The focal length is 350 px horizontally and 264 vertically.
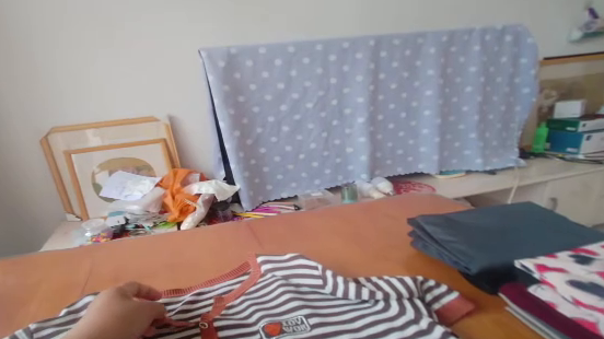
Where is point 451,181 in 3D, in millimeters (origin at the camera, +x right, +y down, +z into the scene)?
(616, 70, 1640)

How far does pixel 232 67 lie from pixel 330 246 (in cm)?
81.0

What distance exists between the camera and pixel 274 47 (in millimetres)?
1140

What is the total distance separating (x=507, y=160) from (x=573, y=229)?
129.2cm

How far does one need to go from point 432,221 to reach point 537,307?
0.597 ft

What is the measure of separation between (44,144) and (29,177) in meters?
0.182

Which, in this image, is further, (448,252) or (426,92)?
(426,92)

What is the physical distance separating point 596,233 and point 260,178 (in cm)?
90.3

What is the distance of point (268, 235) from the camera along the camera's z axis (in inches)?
25.66

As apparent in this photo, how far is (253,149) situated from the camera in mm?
1214

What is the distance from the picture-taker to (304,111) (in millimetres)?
1266

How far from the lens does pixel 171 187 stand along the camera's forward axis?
1.187 m

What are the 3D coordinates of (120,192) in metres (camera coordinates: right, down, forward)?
(-0.689, 0.117, 1.218)

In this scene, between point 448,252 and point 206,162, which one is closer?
point 448,252

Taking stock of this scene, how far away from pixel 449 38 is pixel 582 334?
135.1 cm

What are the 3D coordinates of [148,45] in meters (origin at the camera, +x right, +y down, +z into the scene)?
(-0.567, -0.607, 1.205)

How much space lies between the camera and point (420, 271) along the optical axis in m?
0.571

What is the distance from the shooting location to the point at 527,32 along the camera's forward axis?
1.539 m

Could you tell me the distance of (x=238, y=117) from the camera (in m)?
1.159

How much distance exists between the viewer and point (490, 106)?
5.316 feet
